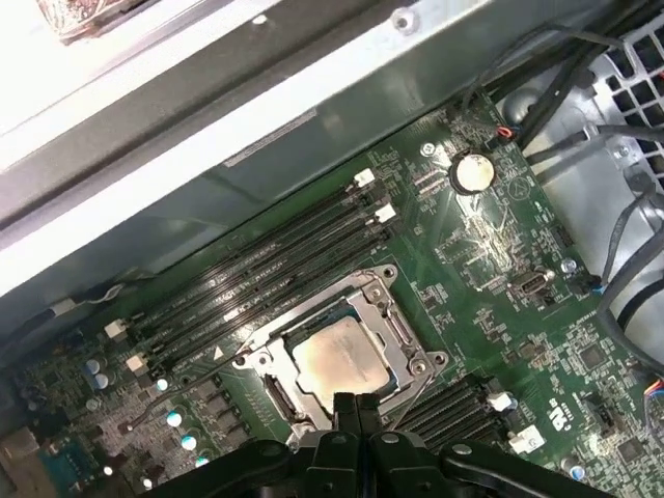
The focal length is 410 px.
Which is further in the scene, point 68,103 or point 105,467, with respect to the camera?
point 68,103

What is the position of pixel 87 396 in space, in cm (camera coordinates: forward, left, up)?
(22.5, 13.3, -7.9)

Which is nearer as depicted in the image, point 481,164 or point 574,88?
point 481,164

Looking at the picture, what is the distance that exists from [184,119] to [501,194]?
193 mm

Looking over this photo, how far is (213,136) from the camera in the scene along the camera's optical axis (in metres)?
0.073

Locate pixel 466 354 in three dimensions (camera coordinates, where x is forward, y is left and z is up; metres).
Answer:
(0.227, -0.075, -0.056)

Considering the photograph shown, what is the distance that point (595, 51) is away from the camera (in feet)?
0.719

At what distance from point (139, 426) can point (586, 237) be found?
0.276m

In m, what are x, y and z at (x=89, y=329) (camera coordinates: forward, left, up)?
(0.223, 0.131, -0.041)

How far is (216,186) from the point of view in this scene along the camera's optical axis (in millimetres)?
134

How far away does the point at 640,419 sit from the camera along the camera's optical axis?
0.230m

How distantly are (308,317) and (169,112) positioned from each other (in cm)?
16.1

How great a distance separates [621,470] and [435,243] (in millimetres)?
168

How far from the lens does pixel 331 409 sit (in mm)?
218

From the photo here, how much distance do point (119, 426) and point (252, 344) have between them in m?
0.087

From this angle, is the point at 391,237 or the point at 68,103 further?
the point at 68,103

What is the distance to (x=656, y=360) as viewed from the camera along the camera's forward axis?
0.220m

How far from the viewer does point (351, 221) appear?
0.220 metres

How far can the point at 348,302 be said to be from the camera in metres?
0.217

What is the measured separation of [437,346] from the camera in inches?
8.91

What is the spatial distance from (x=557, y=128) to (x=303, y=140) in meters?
0.178
